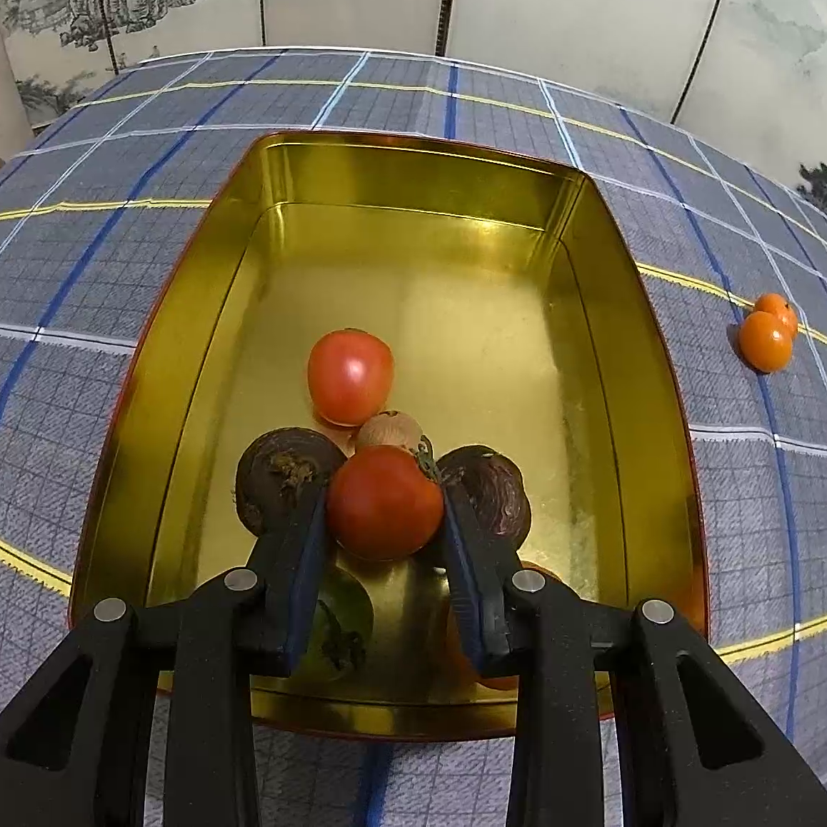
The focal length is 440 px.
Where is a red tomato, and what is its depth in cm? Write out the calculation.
Pixel: (350, 364)
Opposite edges: (350, 328), (350, 425)
Size in pixels = 425 - 328 = 97 px
Physical size ≈ 3.4 cm
Distance = focal length × physical size / size in pixels = 440 × 3.4 / 97 = 15.4 cm
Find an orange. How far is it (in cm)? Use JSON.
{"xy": [755, 328], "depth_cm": 18.5}
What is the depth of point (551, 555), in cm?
14.3
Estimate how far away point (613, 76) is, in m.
0.606
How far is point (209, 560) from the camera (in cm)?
13.5
